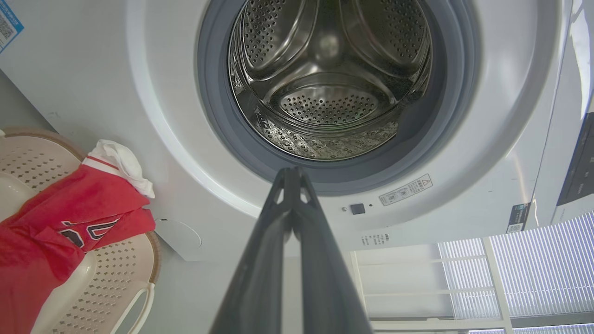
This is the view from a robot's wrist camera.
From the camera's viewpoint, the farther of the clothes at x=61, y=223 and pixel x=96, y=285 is pixel x=96, y=285.
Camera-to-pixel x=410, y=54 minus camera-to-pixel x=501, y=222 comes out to 8.9 inches.
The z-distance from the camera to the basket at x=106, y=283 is 15.1 inches.
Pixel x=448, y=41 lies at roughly 9.4 inches from the camera.
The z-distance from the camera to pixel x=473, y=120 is 11.2 inches.
